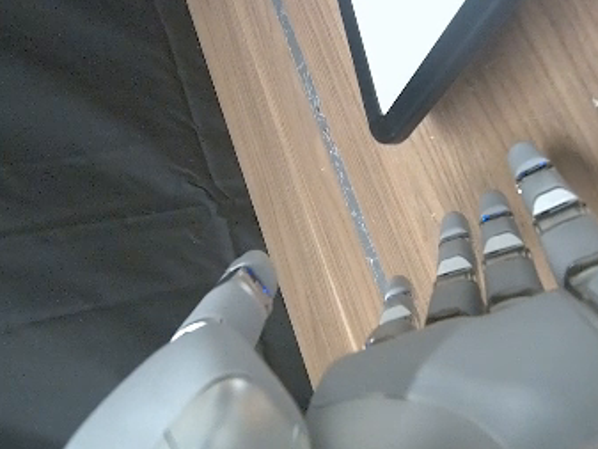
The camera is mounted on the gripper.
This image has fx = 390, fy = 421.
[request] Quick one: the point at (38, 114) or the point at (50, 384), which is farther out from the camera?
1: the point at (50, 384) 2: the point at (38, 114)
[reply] 2
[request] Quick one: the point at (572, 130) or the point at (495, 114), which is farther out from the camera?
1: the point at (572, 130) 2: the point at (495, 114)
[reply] 2
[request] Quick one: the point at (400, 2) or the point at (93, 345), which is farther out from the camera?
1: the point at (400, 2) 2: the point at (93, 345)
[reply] 2
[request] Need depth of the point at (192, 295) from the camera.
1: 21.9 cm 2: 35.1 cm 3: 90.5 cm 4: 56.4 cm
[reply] 4
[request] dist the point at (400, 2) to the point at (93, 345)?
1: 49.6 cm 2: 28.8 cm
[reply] 1
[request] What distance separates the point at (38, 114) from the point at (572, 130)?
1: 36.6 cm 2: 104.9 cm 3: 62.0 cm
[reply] 3
